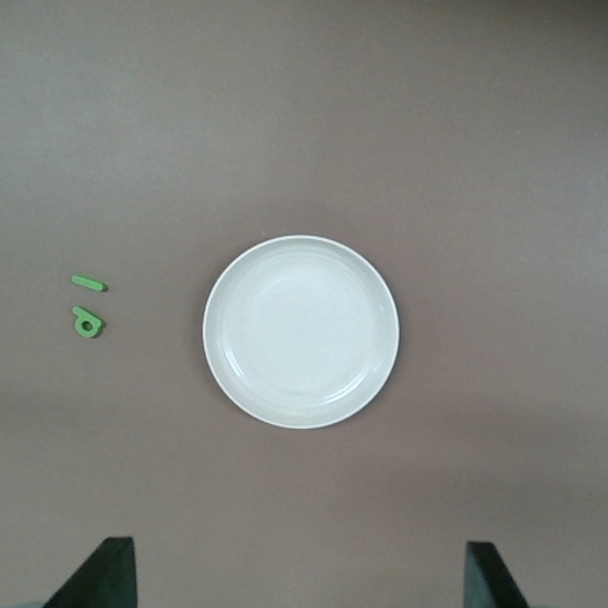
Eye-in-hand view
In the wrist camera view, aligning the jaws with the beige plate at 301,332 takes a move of 2.8 cm left and 2.9 cm up.
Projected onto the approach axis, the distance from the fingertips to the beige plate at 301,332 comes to 43.1 cm.
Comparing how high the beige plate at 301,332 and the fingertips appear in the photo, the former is higher.
